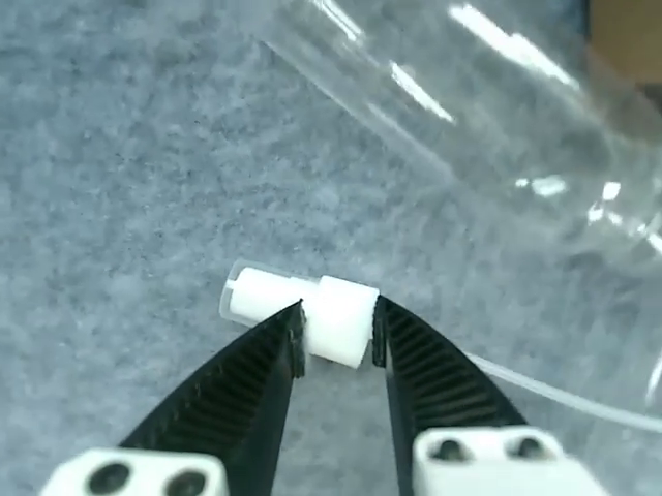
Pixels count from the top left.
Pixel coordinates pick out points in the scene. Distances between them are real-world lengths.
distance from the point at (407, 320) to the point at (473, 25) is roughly 0.075 m
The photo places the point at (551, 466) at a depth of 0.071 m.
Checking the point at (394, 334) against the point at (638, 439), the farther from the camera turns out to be the point at (638, 439).
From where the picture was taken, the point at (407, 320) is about 0.119 m away.
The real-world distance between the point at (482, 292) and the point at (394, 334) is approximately 0.035 m.
